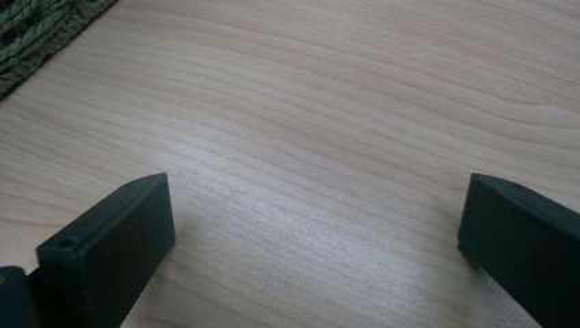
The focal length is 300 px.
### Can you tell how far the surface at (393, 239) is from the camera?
0.097 m

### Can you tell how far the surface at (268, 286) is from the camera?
0.091 m

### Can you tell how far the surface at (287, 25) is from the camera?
0.142 m

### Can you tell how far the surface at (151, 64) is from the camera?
0.131 m

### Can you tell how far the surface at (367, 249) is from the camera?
0.096 m

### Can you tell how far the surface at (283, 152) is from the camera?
0.111 m

